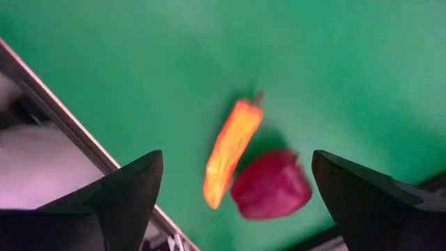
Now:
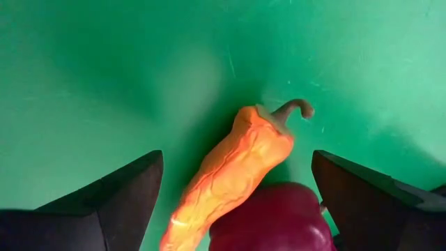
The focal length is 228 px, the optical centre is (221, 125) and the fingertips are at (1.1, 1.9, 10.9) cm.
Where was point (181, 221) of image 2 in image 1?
[211, 169]
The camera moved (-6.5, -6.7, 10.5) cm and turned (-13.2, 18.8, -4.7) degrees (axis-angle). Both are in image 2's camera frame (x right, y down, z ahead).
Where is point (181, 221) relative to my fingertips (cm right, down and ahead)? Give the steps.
In image 1: (211, 169)
Lens distortion: small
With the camera's turn undone = (211, 169) rotated by (13.2, -18.8, 4.7) degrees = (131, 113)
Shift in y = 113 - 221 = -108 px
Pixels from centre = 113 - 125 = -12 px
Depth = (focal length * move down - pixels from centre * move ahead) / shift = (228 * (-6.7) - (-12) * 10.5) / (-108) = (-1527.6 - (-126)) / (-108) = -1401.6 / (-108) = 13.0 cm
Right of the camera = (x - centre x) * depth / focal length = (181 - 221) * 13.0 / 228 = -2.3 cm
Down from the camera = (y - centre y) * depth / focal length = (221 - 125) * 13.0 / 228 = 5.5 cm
From the fingertips = (right, down, depth) - fingertips = (-2.3, 5.5, 13.0) - (1.1, 1.9, 10.9) = (-3.4, 3.6, 2.1) cm
Between the fingers? no
